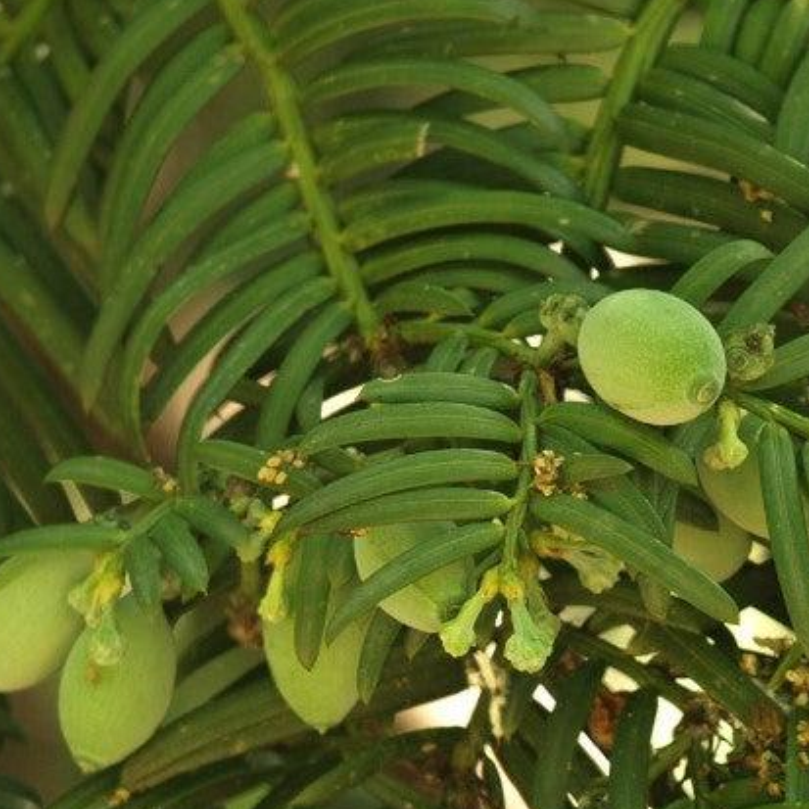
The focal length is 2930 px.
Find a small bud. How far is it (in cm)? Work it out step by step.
Position in the image: (527, 623)
Edge pixels: (523, 576), (533, 672)
Span in pixels = sqrt((533 - 523)^2 + (672 - 576)^2) = 97 px
Actual span: about 1.1 cm
Distance from the camera = focal length * actual span / span in pixels = 2930 * 1.1 / 97 = 33.2 cm
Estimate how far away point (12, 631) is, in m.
0.391
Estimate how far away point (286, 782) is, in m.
0.417
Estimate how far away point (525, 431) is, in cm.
35.0
